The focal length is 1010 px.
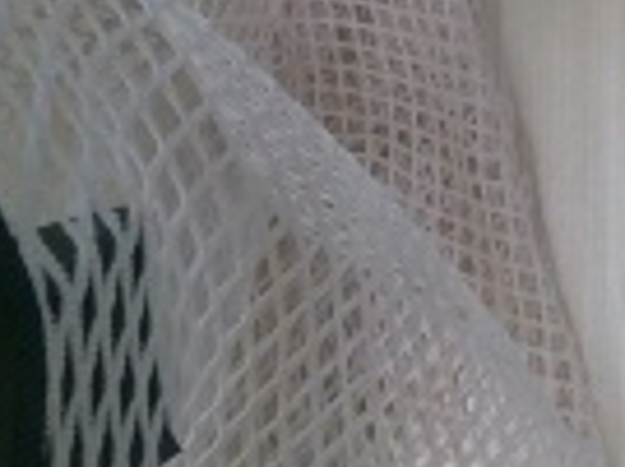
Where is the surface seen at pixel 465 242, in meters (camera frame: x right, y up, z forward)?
(0.035, -0.002, 0.228)

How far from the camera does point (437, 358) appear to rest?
218 mm

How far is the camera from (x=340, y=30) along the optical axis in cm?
25.0

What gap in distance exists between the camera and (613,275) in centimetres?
21.8

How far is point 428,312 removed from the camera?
0.218 meters

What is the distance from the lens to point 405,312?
8.67 inches

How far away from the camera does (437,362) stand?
0.218 m

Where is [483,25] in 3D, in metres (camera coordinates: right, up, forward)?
(0.043, 0.052, 0.248)

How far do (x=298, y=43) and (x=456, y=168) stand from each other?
0.174 ft

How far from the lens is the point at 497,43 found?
24.6 centimetres

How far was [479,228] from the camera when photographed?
22.7 cm
